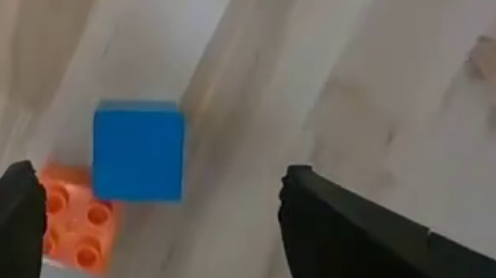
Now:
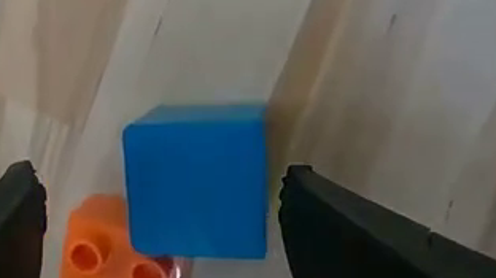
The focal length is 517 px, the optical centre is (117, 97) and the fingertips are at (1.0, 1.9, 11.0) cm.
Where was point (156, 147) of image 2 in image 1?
[116, 127]
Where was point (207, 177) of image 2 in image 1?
[148, 148]
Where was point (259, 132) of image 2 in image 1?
[182, 120]
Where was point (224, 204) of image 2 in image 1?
[158, 166]
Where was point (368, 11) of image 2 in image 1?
[243, 48]
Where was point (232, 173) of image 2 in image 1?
[164, 146]
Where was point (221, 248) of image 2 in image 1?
[153, 195]
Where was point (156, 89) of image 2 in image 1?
[101, 89]
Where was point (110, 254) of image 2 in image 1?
[70, 202]
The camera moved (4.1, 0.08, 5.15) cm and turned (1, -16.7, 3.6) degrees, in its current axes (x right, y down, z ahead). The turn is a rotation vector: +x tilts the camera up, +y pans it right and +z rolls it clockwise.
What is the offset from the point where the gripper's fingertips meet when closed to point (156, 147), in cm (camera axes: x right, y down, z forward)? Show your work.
Same point in image 1: (116, 127)
Lens distortion: small
Corrected for the turn = (116, 127) rotated by (-1, 16.7, -3.6) degrees = (273, 133)
Parallax in x = 273 − 156 = 117 px
Pixels from centre = 273 − 117 = 156 px
Depth = (focal length × move right − pixels from centre × move ahead) / parallax = (517 × 4.1 − 156 × 5.15) / 117 = (2119.7 − 803.4) / 117 = 1316.3 / 117 = 11.3 cm
Right of the camera = (x − centre x) × depth / focal length = (156 − 117) × 11.3 / 517 = 0.9 cm
Down from the camera = (y − centre y) × depth / focal length = (147 − 97) × 11.3 / 517 = 1.1 cm
Offset = (right, down, depth) − fingertips = (0.9, 1.1, 11.3) − (1.0, 1.9, 11.0) = (-0.1, -0.8, 0.3) cm
Between the fingers? maybe
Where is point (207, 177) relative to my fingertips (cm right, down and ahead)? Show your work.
Same point in image 1: (148, 148)
Lens distortion: small
Corrected for the turn = (148, 148) rotated by (-1, 16.7, -3.6) degrees = (310, 154)
Parallax in x = 310 − 207 = 103 px
Pixels from centre = 310 − 117 = 193 px
Depth = (focal length × move right − pixels from centre × move ahead) / parallax = (517 × 4.1 − 193 × 5.15) / 103 = (2119.7 − 993.95) / 103 = 1125.75 / 103 = 10.9 cm
Right of the camera = (x − centre x) × depth / focal length = (207 − 117) × 10.9 / 517 = 1.9 cm
Down from the camera = (y − centre y) × depth / focal length = (177 − 97) × 10.9 / 517 = 1.7 cm
Offset = (right, down, depth) − fingertips = (1.9, 1.7, 10.9) − (1.0, 1.9, 11.0) = (0.9, -0.2, -0.1) cm
Between the fingers? yes
